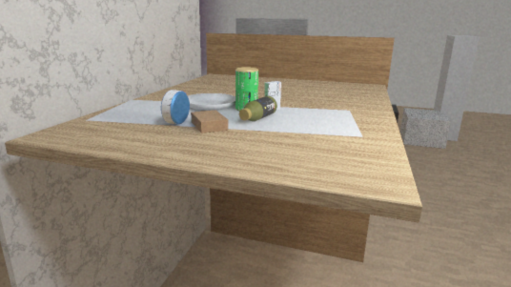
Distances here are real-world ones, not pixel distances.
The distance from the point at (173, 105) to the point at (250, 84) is 24.7 cm.
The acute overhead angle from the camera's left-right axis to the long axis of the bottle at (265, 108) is 59°.
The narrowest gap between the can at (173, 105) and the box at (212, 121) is 1.3 cm.
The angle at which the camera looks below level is 20°.
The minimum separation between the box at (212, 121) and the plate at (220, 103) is 8.3 cm.
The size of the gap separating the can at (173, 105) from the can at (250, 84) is 15.7 cm.
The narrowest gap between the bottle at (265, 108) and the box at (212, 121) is 4.3 cm.
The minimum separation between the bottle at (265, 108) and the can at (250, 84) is 2.0 cm.
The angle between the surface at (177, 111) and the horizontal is 90°.
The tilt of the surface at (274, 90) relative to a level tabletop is 90°.
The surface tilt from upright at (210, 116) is 89°.
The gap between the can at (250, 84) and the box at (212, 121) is 10.8 cm.
